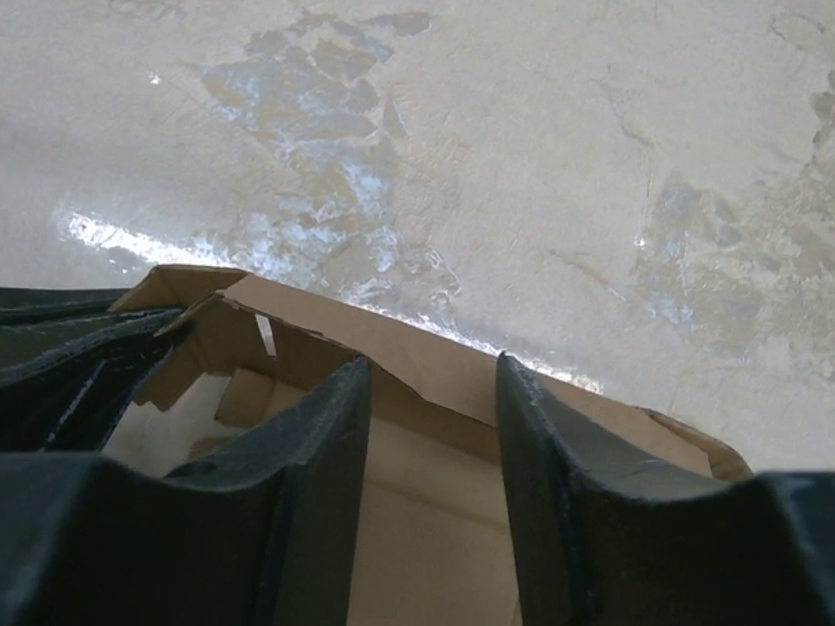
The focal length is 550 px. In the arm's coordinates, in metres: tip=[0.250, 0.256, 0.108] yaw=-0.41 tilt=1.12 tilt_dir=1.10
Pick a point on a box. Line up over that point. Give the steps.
Box: at (434, 546)
Spot straight below the gripper: (432, 368)
Error right in the image ~ 0.012 m
Error up in the image ~ -0.063 m
Image right, in the arm's axes = (cos(yaw), sin(yaw)) = (cos(-0.41), sin(-0.41)) = (0.917, -0.399)
Image up, in the arm's axes = (-sin(yaw), cos(yaw)) = (0.399, 0.917)
Move = error right * image right + error up * image up = 0.012 * (0.917, -0.399) + (-0.063) * (0.399, 0.917) = (-0.014, -0.063) m
New position = tip + move = (0.250, 0.256) + (-0.014, -0.063) = (0.236, 0.193) m
Length of the move = sqrt((-0.014)**2 + (-0.063)**2) = 0.065 m
Already lined up (within 0.02 m)? 0.065 >= 0.02, so no
